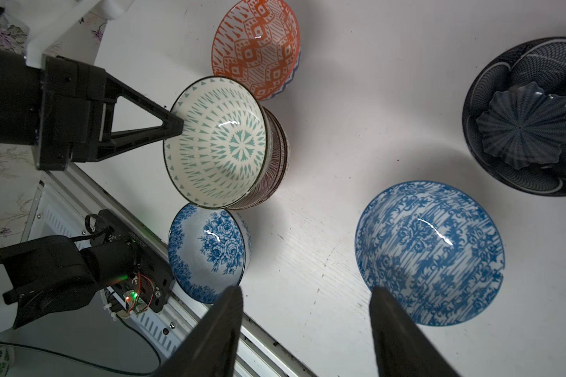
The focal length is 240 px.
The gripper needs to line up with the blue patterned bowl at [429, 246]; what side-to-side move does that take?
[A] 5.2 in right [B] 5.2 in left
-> [A]
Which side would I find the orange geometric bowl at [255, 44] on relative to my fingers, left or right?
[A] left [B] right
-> [A]
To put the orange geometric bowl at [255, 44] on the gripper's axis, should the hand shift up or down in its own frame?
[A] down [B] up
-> [B]
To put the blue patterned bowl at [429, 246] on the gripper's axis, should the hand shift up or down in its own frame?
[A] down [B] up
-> [A]
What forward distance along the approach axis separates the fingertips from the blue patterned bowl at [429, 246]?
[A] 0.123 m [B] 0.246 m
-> [A]
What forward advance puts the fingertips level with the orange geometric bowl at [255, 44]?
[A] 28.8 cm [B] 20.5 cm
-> [A]
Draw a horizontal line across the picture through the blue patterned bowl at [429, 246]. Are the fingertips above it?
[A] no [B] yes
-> [A]
